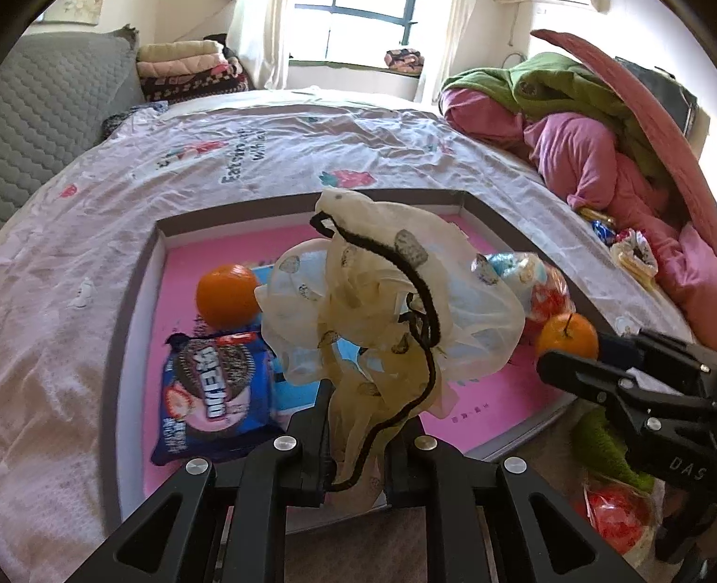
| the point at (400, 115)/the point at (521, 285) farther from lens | The point at (400, 115) |
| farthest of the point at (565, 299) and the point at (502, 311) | The point at (565, 299) |
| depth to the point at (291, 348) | 0.095 meters |
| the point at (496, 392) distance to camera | 0.143 meters |
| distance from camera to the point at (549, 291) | 0.145 meters |
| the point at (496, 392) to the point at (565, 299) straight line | 0.072 meters |
